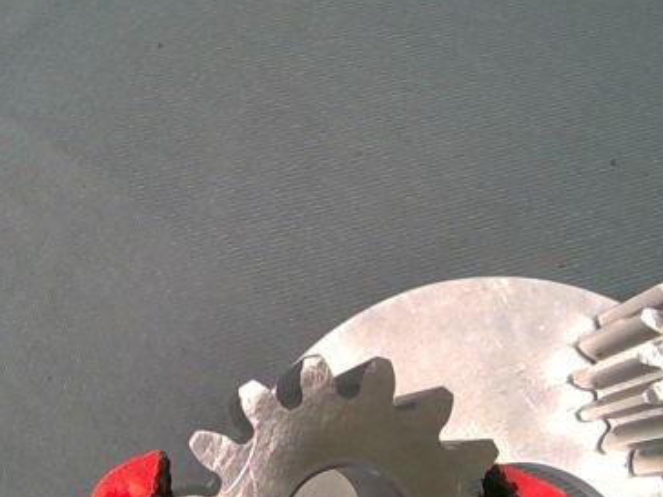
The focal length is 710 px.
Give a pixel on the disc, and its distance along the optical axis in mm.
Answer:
(483, 359), 165 mm

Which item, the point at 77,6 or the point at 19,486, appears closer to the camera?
the point at 19,486

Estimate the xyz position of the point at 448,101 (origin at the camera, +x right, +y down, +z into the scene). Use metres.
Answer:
(0.030, -0.039, 0.196)

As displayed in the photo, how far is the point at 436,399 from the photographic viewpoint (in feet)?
0.28

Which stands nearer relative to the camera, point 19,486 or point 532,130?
point 19,486

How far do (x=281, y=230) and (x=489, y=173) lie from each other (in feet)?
0.19

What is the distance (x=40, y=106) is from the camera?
0.17 meters

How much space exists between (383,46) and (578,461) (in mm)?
117

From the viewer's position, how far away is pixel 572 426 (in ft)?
0.53

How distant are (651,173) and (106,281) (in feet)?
0.47

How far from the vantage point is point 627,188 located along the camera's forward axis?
0.642 feet

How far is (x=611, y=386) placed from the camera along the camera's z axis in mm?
157

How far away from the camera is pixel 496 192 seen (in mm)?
189

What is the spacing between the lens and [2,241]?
0.16m

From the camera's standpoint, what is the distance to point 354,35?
7.81 inches

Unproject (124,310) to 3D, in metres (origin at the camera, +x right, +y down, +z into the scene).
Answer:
(-0.048, 0.014, 0.161)

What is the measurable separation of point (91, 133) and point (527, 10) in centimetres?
12.6

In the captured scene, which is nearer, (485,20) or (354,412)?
(354,412)
